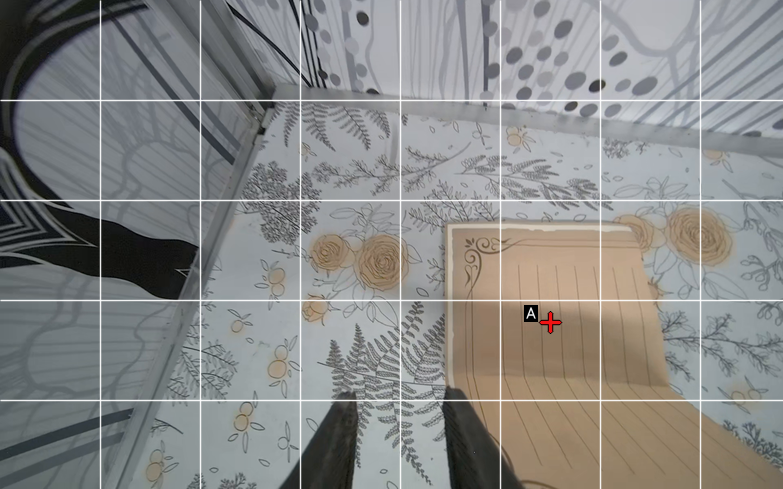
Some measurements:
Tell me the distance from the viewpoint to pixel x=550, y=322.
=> Roughly 7.4 inches.
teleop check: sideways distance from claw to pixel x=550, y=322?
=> Estimate: 4.1 inches to the right.
